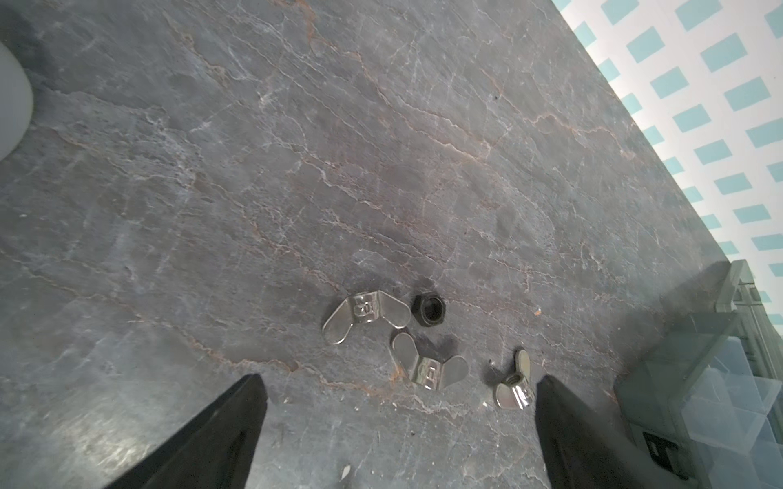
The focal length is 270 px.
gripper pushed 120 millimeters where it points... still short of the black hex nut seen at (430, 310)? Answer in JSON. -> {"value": false}
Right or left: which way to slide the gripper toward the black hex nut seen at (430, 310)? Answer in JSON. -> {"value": "right"}
